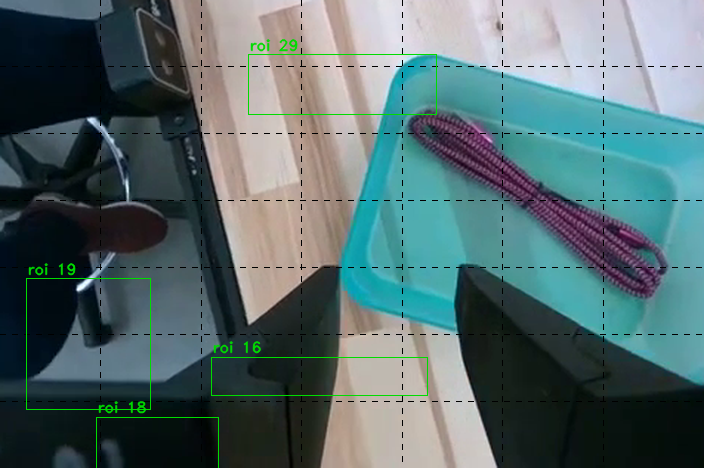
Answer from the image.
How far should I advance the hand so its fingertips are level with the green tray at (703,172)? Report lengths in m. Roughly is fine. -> 0.16 m.
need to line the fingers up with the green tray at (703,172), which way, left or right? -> Right.
